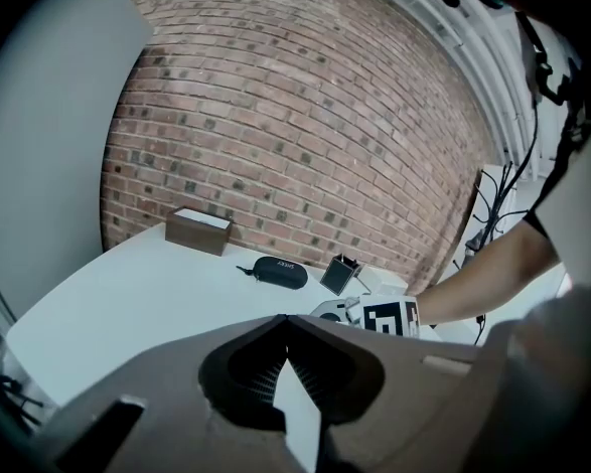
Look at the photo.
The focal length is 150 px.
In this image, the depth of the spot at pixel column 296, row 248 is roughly 65.1 centimeters.
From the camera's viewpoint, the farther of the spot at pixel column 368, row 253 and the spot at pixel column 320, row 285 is the spot at pixel column 368, row 253.
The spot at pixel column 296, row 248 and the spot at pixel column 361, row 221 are 32.4 centimeters apart.
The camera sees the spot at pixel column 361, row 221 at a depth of 67.3 centimeters.
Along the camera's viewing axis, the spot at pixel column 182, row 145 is 41.3 centimeters out.
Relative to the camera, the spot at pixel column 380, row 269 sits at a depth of 80.9 centimeters.
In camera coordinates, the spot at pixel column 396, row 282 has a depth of 67.5 centimeters.
